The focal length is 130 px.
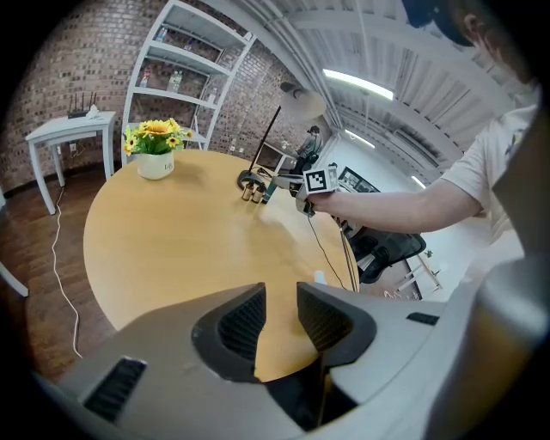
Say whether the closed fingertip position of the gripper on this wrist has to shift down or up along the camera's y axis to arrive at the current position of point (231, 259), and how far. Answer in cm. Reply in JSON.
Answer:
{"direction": "down", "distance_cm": 4.1}

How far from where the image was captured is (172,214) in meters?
0.268

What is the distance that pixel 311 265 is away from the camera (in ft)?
1.191

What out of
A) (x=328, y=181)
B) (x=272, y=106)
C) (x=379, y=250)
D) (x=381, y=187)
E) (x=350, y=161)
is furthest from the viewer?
(x=350, y=161)

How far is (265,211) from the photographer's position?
18.60 inches

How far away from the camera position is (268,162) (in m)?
3.586

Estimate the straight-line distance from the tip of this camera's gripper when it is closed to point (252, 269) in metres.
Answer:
0.184

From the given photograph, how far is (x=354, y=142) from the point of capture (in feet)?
14.825

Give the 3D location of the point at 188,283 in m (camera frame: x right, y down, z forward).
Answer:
(-0.155, 0.118, 0.185)

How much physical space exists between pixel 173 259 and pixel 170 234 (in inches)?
2.48

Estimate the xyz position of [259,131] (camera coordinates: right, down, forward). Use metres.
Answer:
(-0.401, -1.928, 2.618)

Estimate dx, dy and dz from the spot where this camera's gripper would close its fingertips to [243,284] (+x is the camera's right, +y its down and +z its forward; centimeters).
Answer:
(-7.6, 8.2, 12.6)

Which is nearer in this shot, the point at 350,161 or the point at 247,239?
the point at 247,239

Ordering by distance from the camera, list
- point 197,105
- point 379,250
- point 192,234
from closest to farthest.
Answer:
1. point 192,234
2. point 379,250
3. point 197,105

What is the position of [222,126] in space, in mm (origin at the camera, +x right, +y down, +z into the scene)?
(-988, -1592, 1938)

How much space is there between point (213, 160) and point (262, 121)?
2.575 metres

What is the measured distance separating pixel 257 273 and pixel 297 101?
1.740 ft

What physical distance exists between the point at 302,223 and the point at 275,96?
120.40 inches

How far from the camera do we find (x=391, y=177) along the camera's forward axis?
3.928 meters

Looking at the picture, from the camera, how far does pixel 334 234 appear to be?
0.611m

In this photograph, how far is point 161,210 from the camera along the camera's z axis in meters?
0.258

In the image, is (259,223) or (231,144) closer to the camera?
(259,223)

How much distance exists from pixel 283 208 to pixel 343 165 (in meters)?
5.627

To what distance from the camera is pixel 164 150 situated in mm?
296

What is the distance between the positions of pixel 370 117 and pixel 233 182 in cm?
464.3

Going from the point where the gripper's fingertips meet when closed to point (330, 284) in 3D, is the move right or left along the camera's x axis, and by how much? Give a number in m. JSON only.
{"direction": "right", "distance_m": 0.145}

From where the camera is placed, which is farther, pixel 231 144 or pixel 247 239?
pixel 231 144
